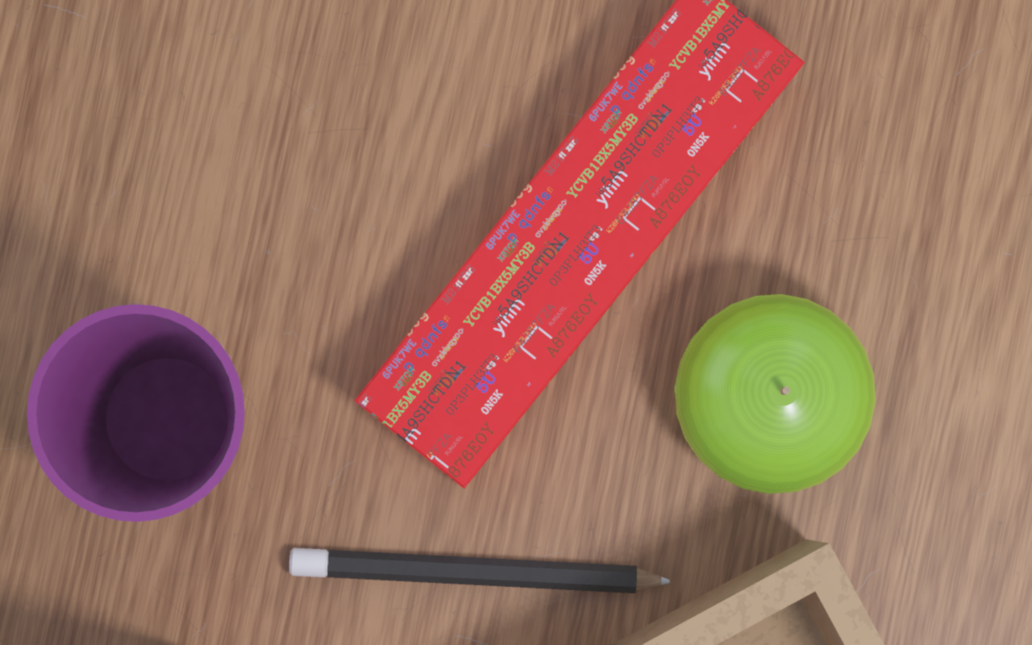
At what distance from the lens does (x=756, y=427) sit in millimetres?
1028

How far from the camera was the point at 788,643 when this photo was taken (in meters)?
1.08

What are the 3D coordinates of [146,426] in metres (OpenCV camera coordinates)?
(-0.129, 0.036, 1.083)

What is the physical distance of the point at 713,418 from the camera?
1.03 meters

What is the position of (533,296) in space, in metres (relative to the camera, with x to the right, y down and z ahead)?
(0.006, -0.009, 1.056)

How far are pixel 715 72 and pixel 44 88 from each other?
9.33 inches

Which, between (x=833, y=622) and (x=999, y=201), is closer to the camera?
(x=833, y=622)

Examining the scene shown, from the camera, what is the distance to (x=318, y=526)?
1.08 meters

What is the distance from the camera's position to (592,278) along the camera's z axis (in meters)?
1.06

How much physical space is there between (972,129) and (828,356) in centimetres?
11.7

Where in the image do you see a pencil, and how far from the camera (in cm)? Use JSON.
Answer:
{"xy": [471, 571], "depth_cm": 107.6}

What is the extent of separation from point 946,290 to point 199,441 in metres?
0.27

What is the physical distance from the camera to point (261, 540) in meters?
1.08

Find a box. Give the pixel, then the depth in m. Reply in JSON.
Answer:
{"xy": [578, 234], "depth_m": 1.057}

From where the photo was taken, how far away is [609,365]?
1.09 m

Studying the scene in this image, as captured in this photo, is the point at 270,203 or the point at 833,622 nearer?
the point at 833,622

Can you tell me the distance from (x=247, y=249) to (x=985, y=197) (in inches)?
10.27

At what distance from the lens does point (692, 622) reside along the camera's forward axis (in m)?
1.01
